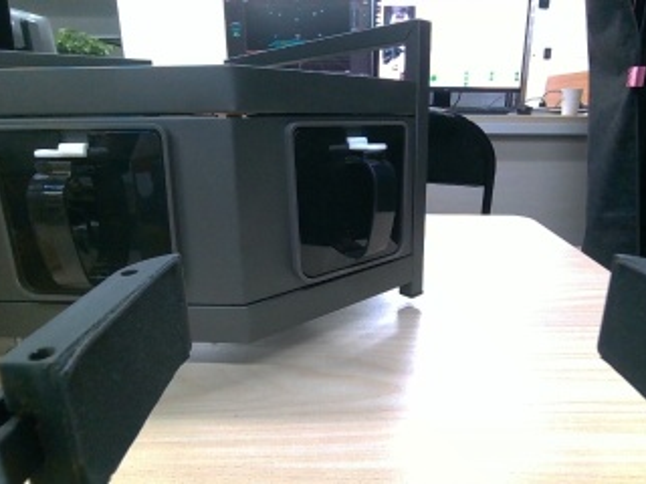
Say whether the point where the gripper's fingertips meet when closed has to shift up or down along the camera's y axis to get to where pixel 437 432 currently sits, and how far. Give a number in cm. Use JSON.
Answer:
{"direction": "down", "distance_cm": 7.0}

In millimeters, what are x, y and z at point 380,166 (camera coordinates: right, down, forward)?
(32, -41, 240)

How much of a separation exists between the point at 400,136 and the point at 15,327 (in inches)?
8.99

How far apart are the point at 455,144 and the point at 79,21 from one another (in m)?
4.08

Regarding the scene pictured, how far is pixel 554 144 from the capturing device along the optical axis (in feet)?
5.07

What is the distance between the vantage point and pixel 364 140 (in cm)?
23.6

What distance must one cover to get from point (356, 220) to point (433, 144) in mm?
856

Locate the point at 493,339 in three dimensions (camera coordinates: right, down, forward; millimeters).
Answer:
(98, 56, 246)

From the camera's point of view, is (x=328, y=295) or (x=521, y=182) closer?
(x=328, y=295)

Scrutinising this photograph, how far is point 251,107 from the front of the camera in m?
0.19

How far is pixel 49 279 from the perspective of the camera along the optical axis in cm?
22.5

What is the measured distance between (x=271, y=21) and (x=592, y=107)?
4.199 feet

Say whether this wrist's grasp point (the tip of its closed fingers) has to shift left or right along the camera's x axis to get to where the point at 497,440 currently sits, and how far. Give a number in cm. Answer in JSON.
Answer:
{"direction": "right", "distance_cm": 5.3}

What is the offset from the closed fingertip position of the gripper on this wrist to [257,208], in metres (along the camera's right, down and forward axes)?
(-0.046, -0.022, 0.091)

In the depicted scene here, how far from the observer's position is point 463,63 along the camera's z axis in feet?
5.68

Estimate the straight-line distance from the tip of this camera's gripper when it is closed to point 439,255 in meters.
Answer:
0.31

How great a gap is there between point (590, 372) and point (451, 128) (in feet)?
2.84

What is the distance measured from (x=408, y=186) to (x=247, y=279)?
0.12 meters

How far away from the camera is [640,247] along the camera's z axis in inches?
48.01

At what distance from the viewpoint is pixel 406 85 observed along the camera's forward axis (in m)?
0.25

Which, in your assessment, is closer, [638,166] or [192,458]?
[192,458]

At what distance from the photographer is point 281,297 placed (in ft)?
0.72

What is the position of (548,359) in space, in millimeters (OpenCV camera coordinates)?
(119, 62, 224)

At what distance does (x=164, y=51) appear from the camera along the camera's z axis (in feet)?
12.30

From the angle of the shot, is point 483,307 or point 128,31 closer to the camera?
point 483,307

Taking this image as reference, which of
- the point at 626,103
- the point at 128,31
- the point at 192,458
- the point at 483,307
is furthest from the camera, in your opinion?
the point at 128,31

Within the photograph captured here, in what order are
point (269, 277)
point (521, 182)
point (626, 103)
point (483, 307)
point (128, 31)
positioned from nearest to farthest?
point (269, 277) → point (483, 307) → point (626, 103) → point (521, 182) → point (128, 31)
